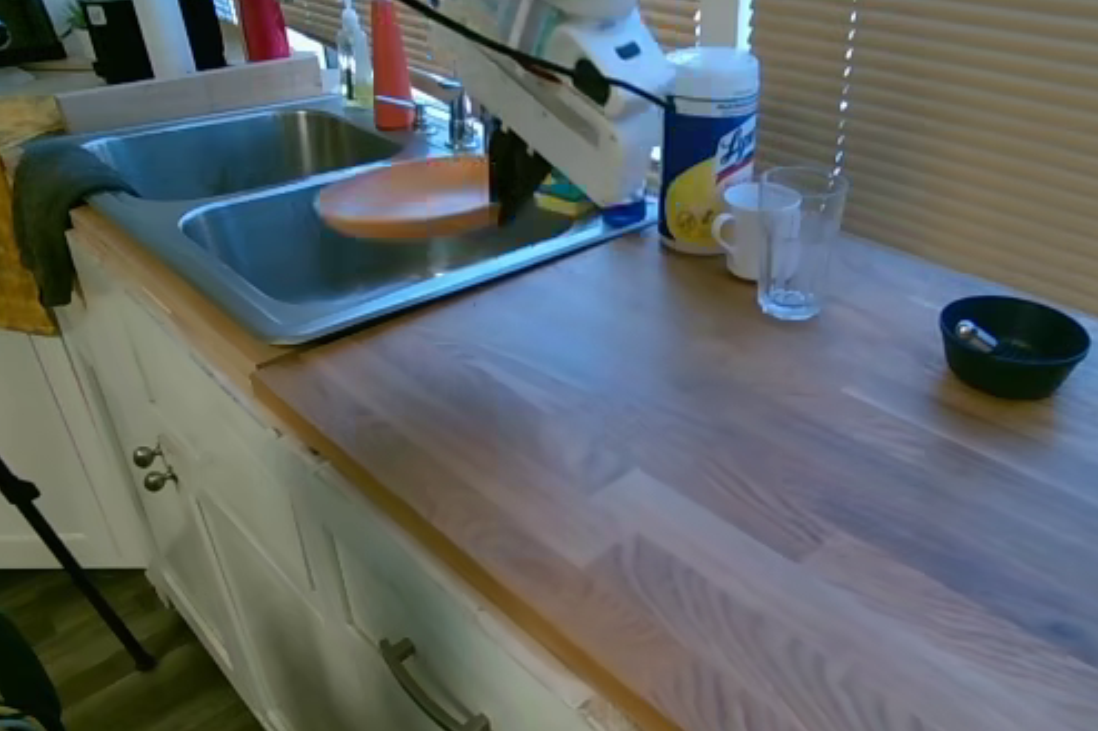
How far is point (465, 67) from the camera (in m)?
0.652
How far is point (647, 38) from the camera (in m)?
0.588
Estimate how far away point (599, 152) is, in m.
0.607
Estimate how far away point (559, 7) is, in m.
0.542
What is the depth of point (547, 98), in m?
0.618
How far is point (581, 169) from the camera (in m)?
0.625
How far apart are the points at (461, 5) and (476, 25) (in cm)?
1.7
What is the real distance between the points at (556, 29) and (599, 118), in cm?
6.1
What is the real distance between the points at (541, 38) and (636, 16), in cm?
6.5
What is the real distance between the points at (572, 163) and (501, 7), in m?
0.116
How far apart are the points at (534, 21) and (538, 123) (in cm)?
8.7
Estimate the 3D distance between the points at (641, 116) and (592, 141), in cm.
5.1
